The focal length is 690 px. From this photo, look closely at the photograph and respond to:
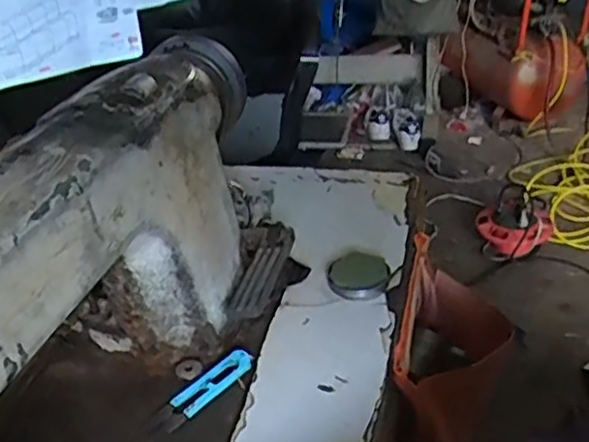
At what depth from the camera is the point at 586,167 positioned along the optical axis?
2109 millimetres

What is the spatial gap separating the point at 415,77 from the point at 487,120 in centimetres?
37.0

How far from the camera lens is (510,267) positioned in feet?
5.927

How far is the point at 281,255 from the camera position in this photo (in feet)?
1.908

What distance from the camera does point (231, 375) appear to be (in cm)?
52.2

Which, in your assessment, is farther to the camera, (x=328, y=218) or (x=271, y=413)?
(x=328, y=218)

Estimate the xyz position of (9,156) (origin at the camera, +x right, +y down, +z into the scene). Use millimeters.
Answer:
(-151, -34, 355)

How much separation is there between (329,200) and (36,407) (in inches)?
14.98

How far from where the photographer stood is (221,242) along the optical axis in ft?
1.811

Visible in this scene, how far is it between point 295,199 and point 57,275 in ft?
1.483

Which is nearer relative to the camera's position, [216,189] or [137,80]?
[137,80]

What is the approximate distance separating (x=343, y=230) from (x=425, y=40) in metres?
2.002

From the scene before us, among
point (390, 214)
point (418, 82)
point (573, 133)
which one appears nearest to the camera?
point (390, 214)

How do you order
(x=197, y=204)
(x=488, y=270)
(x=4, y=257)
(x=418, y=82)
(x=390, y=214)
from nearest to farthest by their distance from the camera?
(x=4, y=257) → (x=197, y=204) → (x=390, y=214) → (x=488, y=270) → (x=418, y=82)

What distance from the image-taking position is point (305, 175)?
779mm

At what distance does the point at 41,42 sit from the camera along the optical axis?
67.9 centimetres

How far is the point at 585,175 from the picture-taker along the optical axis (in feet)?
6.859

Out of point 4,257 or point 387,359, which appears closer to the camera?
point 4,257

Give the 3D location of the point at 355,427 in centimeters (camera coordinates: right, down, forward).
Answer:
(4.1, 14.2, 47.3)

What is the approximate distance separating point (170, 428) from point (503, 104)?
2233 millimetres

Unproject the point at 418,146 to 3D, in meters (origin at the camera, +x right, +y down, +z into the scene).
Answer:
(0.422, -0.252, 2.354)

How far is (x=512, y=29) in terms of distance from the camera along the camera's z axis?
8.275 feet

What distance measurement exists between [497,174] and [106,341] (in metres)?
1.898
